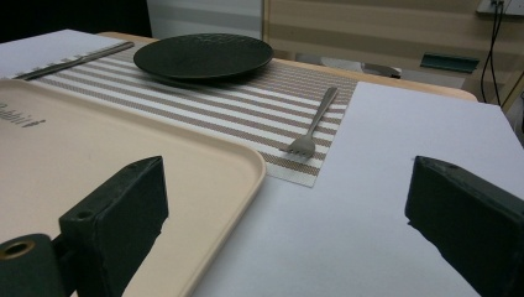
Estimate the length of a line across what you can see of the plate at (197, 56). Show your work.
Physical size ~ 20.1 cm
Edges: (134, 56), (272, 56)
Apparent size = 272 - 134 = 138 px
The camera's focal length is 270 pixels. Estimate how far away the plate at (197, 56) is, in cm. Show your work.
Depth = focal length * physical size / apparent size = 270 * 20.1 / 138 = 39.3 cm
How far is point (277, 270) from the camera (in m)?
0.158
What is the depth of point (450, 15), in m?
1.076
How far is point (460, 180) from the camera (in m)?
0.078
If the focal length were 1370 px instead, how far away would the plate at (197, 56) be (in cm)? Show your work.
Depth = focal length * physical size / apparent size = 1370 * 20.1 / 138 = 199.5 cm
